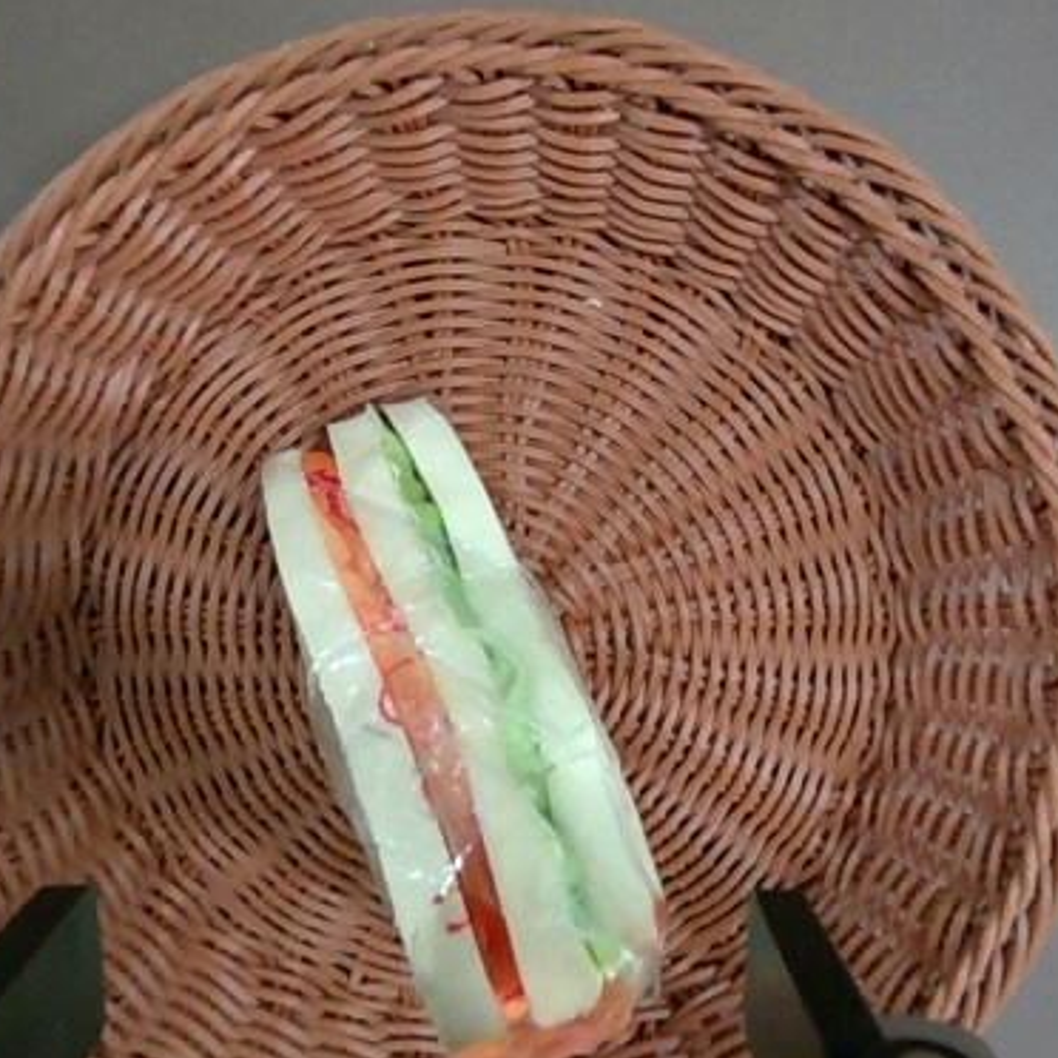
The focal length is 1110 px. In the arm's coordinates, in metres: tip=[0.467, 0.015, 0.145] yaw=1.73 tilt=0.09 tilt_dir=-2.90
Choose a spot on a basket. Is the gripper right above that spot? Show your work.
Basket: pixel (769, 419)
Spot straight below the gripper: (448, 825)
Error right in the image ≈ 0.079 m
Error up in the image ≈ 0.077 m
Image right, in the arm's axes = (cos(yaw), sin(yaw)) = (cos(1.73), sin(1.73)) = (-0.159, 0.987)
Image up, in the arm's axes = (-sin(yaw), cos(yaw)) = (-0.987, -0.159)
Move = error right × image right + error up × image up = 0.079 × (-0.159, 0.987) + 0.077 × (-0.987, -0.159) = (-0.089, 0.066) m
Target = tip + move = (0.467, 0.015) + (-0.089, 0.066) = (0.378, 0.081) m
Length of the move = √((-0.089)² + 0.066²) = 0.111 m
Lined up (within 0.02 m)? 0.111 ≥ 0.02, so no
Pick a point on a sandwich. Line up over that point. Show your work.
Sandwich: pixel (465, 740)
Spot straight below the gripper: (448, 825)
Error right in the image ≈ 0.003 m
Error up in the image ≈ 0.013 m
Image right, in the arm's axes = (cos(yaw), sin(yaw)) = (cos(1.73), sin(1.73)) = (-0.159, 0.987)
Image up, in the arm's axes = (-sin(yaw), cos(yaw)) = (-0.987, -0.159)
Move = error right × image right + error up × image up = 0.003 × (-0.159, 0.987) + 0.013 × (-0.987, -0.159) = (-0.013, 0.001) m
Target = tip + move = (0.467, 0.015) + (-0.013, 0.001) = (0.454, 0.016) m
Length of the move = √((-0.013)² + 0.001²) = 0.013 m
Lined up to begin with (within 0.02 m)? 0.013 < 0.02, so yes
